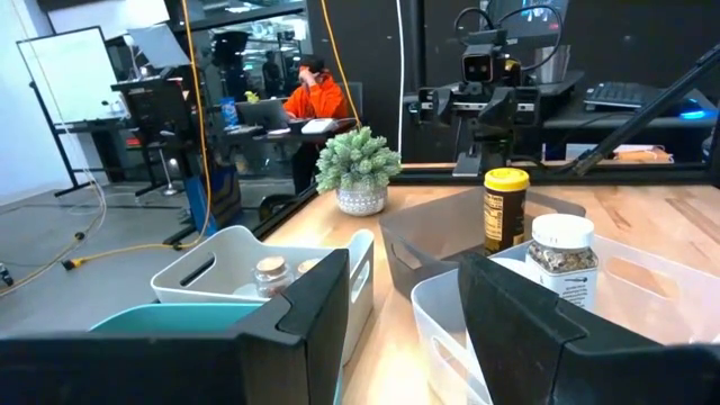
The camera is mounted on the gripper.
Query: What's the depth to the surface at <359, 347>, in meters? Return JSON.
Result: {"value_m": 0.344}
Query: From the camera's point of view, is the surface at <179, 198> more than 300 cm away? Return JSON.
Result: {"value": true}
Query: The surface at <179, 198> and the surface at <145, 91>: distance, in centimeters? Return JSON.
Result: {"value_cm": 172.1}
